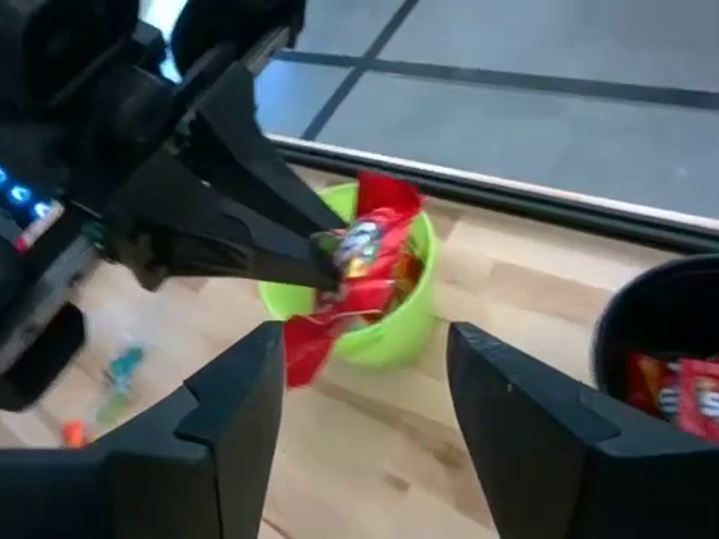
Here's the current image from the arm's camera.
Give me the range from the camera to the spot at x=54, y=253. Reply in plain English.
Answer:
Looking through the camera, the spot at x=54, y=253 is about 0.145 meters away.
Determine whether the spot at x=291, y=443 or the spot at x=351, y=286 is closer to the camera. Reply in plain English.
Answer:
Of the spot at x=291, y=443 and the spot at x=351, y=286, the camera is closer to the spot at x=351, y=286.
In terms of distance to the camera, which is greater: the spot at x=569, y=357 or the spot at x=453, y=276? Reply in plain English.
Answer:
When the spot at x=569, y=357 and the spot at x=453, y=276 are compared by camera distance, the farther is the spot at x=453, y=276.
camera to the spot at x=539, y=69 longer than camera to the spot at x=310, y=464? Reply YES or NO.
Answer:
YES
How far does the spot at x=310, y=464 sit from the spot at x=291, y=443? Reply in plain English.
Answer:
Taking depth into account, the spot at x=291, y=443 and the spot at x=310, y=464 are 0.027 meters apart.
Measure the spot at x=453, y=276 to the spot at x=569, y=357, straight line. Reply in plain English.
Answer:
In the real scene, the spot at x=453, y=276 and the spot at x=569, y=357 are separated by 0.127 meters, point to point.
